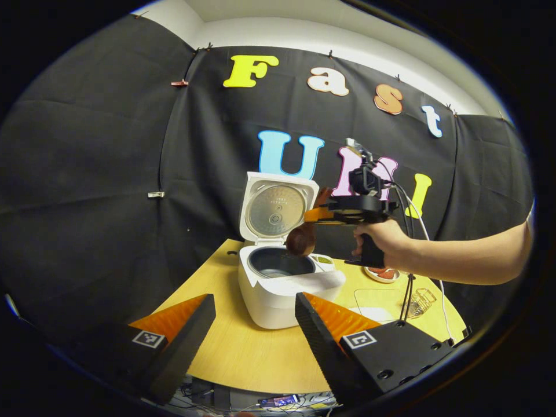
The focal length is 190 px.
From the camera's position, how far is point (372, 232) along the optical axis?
0.276 meters

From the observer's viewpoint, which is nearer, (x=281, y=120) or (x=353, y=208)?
(x=353, y=208)

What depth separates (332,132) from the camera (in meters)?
0.868

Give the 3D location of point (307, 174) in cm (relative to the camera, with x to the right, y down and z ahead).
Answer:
(15.2, -19.9, 92.4)

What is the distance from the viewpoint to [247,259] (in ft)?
1.693

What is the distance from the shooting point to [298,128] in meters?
0.866

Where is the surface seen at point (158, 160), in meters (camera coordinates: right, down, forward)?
(-0.620, -0.296, 0.803)

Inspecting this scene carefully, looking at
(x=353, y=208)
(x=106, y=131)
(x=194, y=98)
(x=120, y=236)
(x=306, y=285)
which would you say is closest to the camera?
(x=353, y=208)

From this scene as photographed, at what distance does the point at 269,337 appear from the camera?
37.2cm

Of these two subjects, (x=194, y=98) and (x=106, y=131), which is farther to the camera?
(x=194, y=98)

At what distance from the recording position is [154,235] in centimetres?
85.9

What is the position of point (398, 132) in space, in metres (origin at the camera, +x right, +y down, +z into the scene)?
(0.733, -0.499, 0.836)

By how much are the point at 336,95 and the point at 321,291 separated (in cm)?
103.7

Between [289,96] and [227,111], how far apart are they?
34.2 cm

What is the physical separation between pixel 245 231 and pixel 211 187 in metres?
0.468

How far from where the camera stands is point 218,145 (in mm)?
869

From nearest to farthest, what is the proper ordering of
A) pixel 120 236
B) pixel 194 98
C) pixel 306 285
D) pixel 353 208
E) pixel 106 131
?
1. pixel 353 208
2. pixel 306 285
3. pixel 106 131
4. pixel 120 236
5. pixel 194 98

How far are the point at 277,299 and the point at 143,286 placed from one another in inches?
36.26

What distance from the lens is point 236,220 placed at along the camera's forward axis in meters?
0.980

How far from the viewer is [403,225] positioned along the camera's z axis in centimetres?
96.3

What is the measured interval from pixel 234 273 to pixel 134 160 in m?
0.734

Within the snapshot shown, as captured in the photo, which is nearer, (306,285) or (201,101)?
(306,285)

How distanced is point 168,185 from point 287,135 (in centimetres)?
70.4
